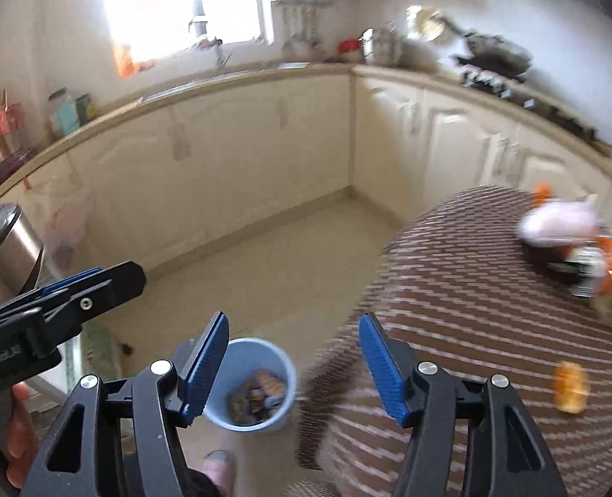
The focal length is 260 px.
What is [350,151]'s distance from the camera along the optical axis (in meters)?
1.395

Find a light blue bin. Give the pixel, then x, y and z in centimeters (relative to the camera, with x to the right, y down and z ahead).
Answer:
(251, 392), at (-16.3, 44.1, 70.8)

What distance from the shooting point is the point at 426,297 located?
0.600 ft

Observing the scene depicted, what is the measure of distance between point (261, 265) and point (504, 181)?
109.2cm

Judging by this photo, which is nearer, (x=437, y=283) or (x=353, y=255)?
(x=437, y=283)

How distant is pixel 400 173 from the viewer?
118.4 centimetres

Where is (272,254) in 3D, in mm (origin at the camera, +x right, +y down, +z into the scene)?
(-161, 27, 1262)

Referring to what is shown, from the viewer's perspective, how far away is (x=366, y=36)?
115.3cm

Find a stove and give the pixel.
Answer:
(516, 99)

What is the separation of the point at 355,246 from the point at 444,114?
0.749 metres

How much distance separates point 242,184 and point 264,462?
3.596 ft

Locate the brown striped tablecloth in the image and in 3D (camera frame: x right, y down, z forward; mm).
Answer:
(464, 313), at (119, 48, 168)

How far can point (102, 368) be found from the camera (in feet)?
1.866

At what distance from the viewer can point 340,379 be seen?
0.761 ft

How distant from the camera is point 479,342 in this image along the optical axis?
0.148 meters

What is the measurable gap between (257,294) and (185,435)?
0.644m

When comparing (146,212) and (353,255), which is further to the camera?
(353,255)

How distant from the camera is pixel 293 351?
891 millimetres

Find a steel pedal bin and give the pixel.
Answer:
(4, 249)

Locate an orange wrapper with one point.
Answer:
[570,386]

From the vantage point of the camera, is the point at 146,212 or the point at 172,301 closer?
the point at 146,212

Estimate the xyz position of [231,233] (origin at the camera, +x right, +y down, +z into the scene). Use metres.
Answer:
(-0.366, -0.075, 1.264)
